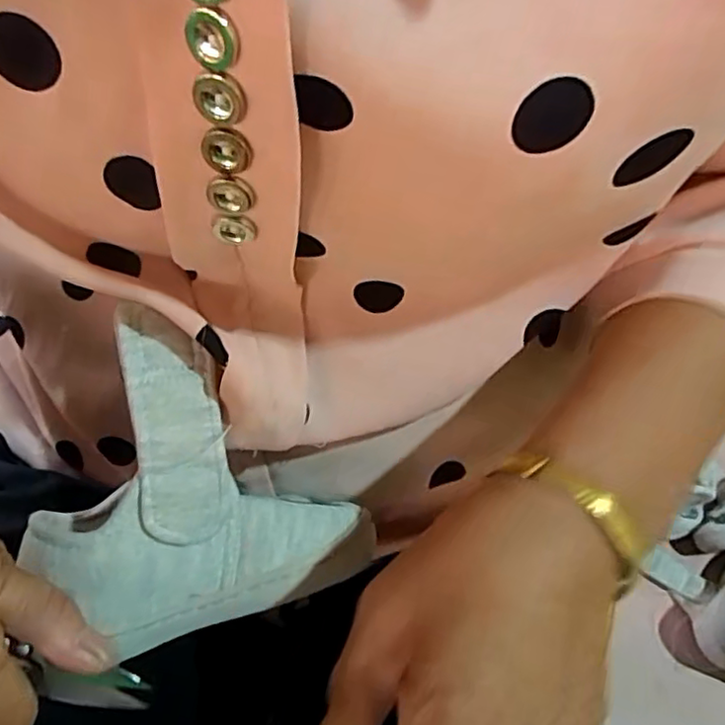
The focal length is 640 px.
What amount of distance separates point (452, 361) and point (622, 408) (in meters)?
0.063

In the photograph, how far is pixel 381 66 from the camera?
143mm

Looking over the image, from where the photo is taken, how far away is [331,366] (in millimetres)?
244

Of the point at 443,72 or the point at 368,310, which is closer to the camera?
the point at 443,72

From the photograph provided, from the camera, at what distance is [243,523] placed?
9.38 inches

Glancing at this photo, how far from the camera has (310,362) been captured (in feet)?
0.790

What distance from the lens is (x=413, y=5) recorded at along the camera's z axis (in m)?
0.140

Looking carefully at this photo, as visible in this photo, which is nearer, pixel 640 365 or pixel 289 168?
pixel 289 168

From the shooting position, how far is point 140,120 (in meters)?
0.160

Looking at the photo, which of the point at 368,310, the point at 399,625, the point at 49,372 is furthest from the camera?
the point at 49,372

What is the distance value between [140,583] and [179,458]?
50mm

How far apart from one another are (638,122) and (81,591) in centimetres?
22.1

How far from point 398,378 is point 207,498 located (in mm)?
87

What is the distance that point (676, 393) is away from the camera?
21.8 centimetres

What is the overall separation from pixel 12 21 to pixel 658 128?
0.502 ft

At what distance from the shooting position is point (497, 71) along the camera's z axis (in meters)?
0.150

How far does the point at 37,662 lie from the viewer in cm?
20.8

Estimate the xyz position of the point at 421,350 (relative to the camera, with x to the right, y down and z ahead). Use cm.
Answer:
(2.0, -0.4, 25.1)

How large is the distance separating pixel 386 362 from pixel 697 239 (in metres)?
0.113

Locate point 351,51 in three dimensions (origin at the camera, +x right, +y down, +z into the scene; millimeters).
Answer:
(-4, -64, 140)

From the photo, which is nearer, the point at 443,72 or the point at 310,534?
the point at 443,72

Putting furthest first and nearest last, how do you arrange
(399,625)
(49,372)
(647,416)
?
1. (49,372)
2. (647,416)
3. (399,625)

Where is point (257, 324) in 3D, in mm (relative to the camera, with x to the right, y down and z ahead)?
(-40, -13, 233)
